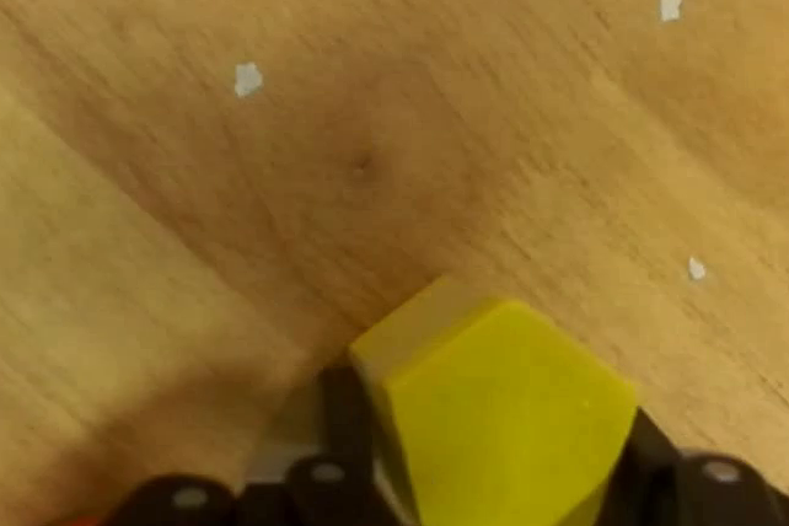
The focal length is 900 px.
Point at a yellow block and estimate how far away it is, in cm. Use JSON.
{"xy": [510, 424], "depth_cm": 13.8}
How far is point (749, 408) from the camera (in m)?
0.194
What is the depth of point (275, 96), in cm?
16.3
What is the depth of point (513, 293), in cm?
17.9
